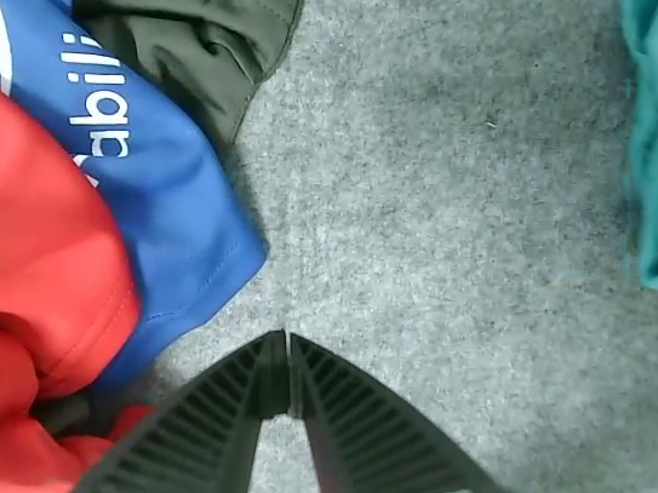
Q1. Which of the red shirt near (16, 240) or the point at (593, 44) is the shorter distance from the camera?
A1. The red shirt near (16, 240)

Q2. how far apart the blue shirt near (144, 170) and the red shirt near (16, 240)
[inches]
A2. About 1.9 inches

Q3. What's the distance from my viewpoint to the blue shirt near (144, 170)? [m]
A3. About 0.196 metres

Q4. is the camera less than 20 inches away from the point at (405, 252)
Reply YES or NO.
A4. YES

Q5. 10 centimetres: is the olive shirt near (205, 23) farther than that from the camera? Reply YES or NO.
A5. YES

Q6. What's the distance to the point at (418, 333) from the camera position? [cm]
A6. About 23.5 centimetres

